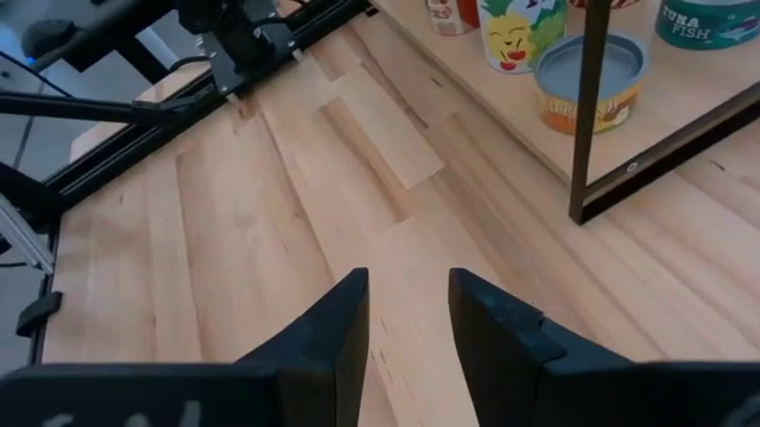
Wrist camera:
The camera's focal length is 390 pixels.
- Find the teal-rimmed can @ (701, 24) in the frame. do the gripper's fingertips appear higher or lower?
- In the frame, the gripper's fingertips appear lower than the teal-rimmed can @ (701, 24).
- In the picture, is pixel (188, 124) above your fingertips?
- Yes.
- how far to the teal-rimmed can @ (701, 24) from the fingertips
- About 0.280 meters from the teal-rimmed can @ (701, 24).
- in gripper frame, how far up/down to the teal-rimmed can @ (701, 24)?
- Move the gripper 0.085 meters up.
